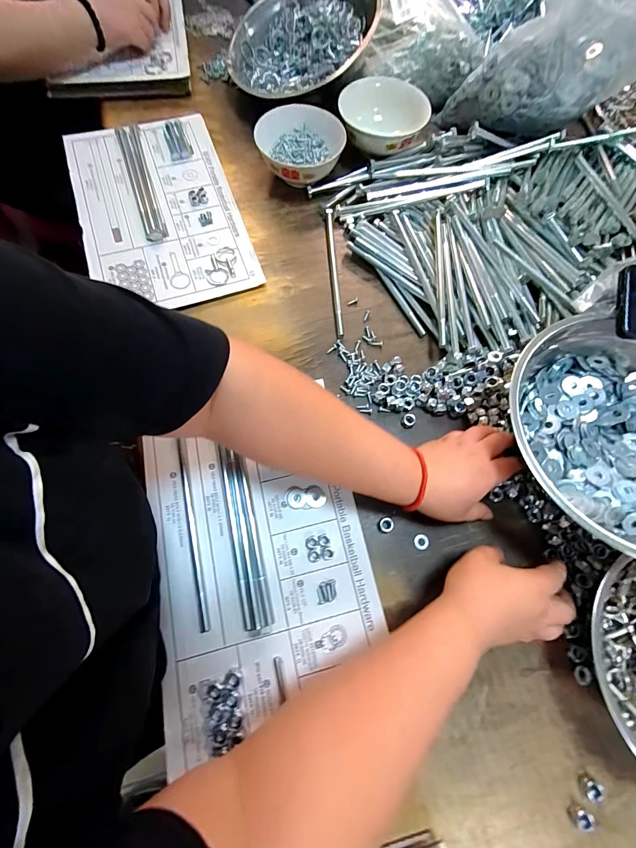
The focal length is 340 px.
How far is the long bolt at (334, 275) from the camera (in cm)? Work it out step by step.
Edges: (327, 209), (340, 340)
Real span ≈ 19.0 cm
Span in pixels = sqrt((340 - 327)^2 + (340 - 209)^2) = 132 px
Depth = focal length * real span / span in pixels = 340 * 19.0 / 132 = 48.9 cm
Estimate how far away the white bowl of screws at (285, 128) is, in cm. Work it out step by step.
Edges: (253, 139), (347, 139)
Real span ≈ 14.4 cm
Span in pixels = 347 - 253 = 94 px
Depth = focal length * real span / span in pixels = 340 * 14.4 / 94 = 52.1 cm
